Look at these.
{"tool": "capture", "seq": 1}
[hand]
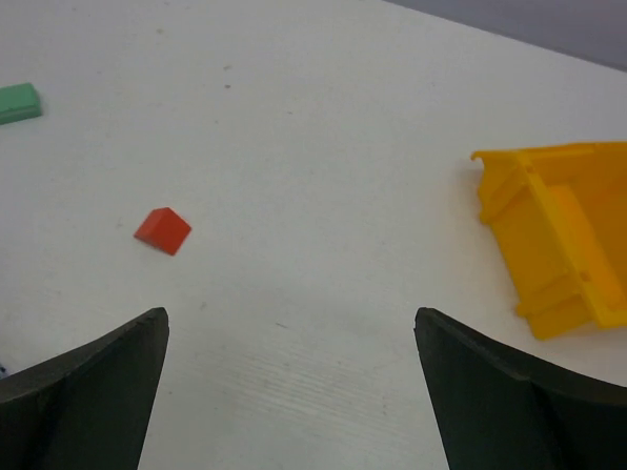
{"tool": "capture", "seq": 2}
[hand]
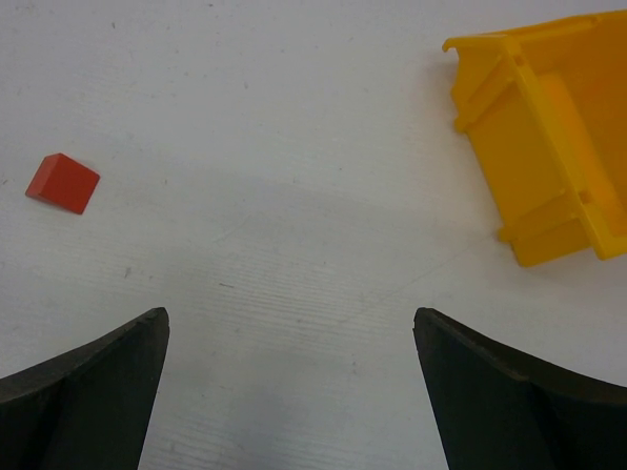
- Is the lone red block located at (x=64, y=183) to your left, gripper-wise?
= yes
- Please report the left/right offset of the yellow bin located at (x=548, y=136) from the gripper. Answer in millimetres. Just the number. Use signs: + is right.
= 136
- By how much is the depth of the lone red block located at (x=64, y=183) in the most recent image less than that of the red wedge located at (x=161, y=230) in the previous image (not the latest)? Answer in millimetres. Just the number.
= 68
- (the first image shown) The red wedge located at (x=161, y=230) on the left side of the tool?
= yes
